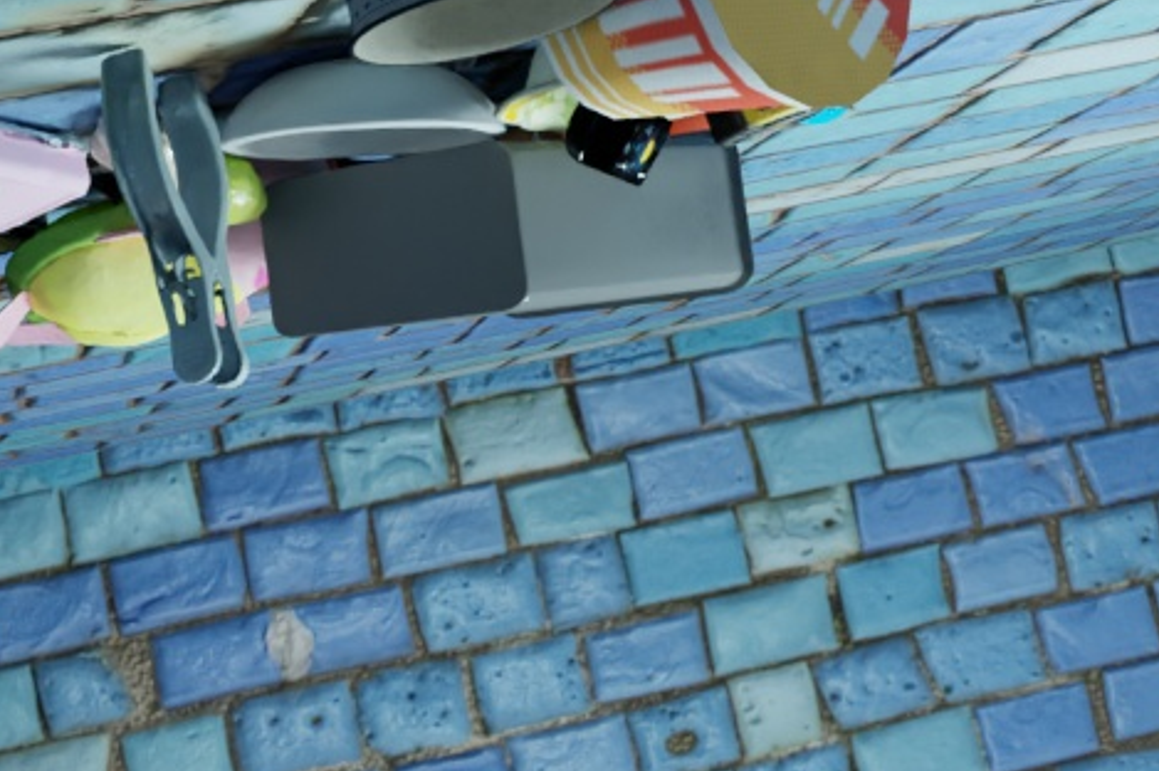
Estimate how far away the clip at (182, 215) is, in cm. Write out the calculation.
Edge pixels: (139, 50), (225, 385)
Physical size parallel to the image plane ≈ 17.2 cm
Size in pixels = sqrt((225 - 139)^2 + (385 - 50)^2) = 346 px
Focal length ≈ 2270 px
Distance from the camera = focal length * physical size / size in pixels = 2270 * 17.2 / 346 = 112.8 cm
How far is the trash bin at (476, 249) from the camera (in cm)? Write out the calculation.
Edge pixels: (265, 250), (743, 209)
Physical size parallel to the image plane ≈ 27.5 cm
Size in pixels = sqrt((743 - 265)^2 + (250 - 209)^2) = 480 px
Distance from the camera = focal length * physical size / size in pixels = 2270 * 27.5 / 480 = 130.1 cm
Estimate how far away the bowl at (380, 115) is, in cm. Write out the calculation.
Edge pixels: (223, 119), (496, 108)
Physical size parallel to the image plane ≈ 14.4 cm
Size in pixels = sqrt((496 - 223)^2 + (119 - 108)^2) = 273 px
Distance from the camera = focal length * physical size / size in pixels = 2270 * 14.4 / 273 = 119.7 cm
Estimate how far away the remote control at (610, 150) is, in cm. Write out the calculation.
Edge pixels: (566, 124), (659, 155)
Physical size parallel to the image plane ≈ 5.0 cm
Size in pixels = sqrt((659 - 566)^2 + (155 - 124)^2) = 98 px
Distance from the camera = focal length * physical size / size in pixels = 2270 * 5.0 / 98 = 115.8 cm
